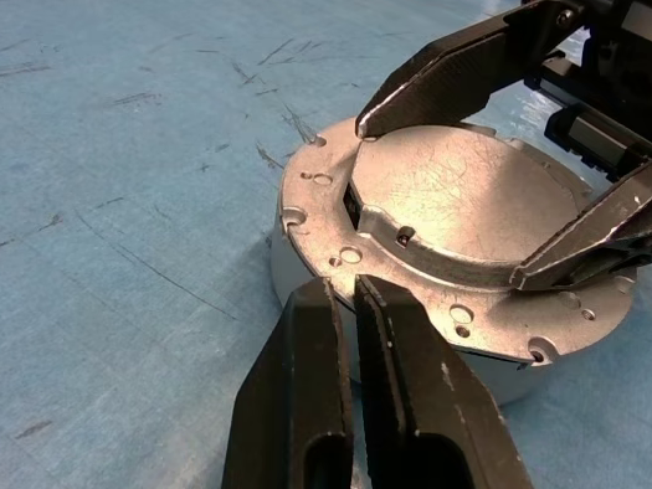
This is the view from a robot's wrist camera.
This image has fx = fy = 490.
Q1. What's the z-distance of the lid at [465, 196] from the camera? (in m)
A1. About 0.124 m

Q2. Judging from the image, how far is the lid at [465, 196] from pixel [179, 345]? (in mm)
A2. About 82 mm

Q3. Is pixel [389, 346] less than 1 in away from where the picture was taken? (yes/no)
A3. No

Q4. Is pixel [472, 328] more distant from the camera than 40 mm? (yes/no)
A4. Yes

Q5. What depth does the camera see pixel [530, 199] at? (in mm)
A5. About 127 mm

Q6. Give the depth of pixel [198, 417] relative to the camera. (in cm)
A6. About 11.3 cm

